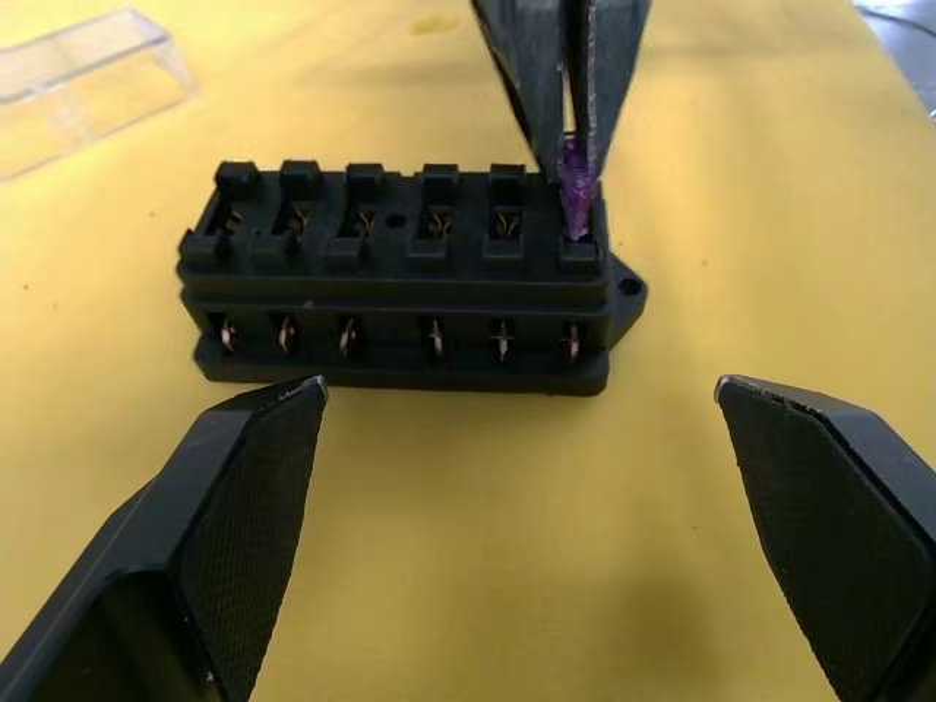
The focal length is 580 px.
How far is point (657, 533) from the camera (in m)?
0.11
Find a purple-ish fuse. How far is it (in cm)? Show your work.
Location: (579, 189)
Opposite edges: (578, 144), (578, 239)
Apparent span = 239 - 144 = 95 px
Real span ≈ 1.8 cm
Depth = focal length · real span / apparent span = 580 · 1.8 / 95 = 11.0 cm
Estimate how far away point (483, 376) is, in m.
0.13
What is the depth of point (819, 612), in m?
0.07
